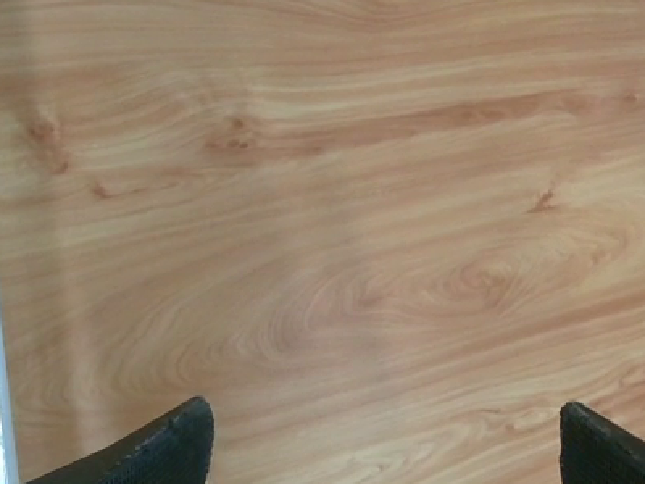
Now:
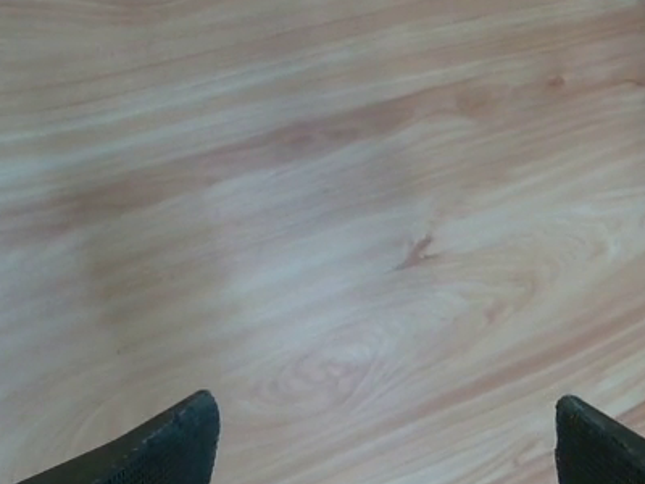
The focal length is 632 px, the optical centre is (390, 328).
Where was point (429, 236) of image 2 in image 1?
[550, 192]
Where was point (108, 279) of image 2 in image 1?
[344, 189]
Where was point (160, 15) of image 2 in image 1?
[386, 28]
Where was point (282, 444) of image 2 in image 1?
[451, 332]
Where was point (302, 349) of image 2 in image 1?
[465, 260]
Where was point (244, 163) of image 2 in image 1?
[431, 125]
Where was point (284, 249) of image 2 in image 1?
[455, 186]
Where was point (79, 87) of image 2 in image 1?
[337, 65]
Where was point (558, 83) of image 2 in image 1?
[632, 98]
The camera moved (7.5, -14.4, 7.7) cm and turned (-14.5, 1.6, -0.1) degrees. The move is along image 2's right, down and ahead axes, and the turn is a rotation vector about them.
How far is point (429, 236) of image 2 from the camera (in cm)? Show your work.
In image 1: (550, 192)
Lens distortion: small
Corrected for the turn = (550, 192) rotated by (14.5, -1.6, 0.1) degrees = (546, 13)
Shift in y = 13 - 236 = -223 px
Pixels from centre = 13 - 328 = -315 px
Depth = (focal length × move down - pixels from centre × move ahead) / shift = (632 × (-14.4) - (-315) × 7.7) / (-223) = (-9100.8 - (-2425.5)) / (-223) = -6675.3 / (-223) = 29.9 cm
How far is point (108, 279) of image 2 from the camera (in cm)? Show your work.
In image 1: (344, 189)
Lens distortion: small
Corrected for the turn = (344, 189) rotated by (14.5, -1.6, 0.1) degrees = (321, 7)
Shift in y = 7 - 279 = -272 px
Pixels from centre = 7 - 328 = -321 px
Depth = (focal length × move down - pixels from centre × move ahead) / shift = (632 × (-14.4) - (-321) × 7.7) / (-272) = (-9100.8 - (-2471.7)) / (-272) = -6629.1 / (-272) = 24.4 cm
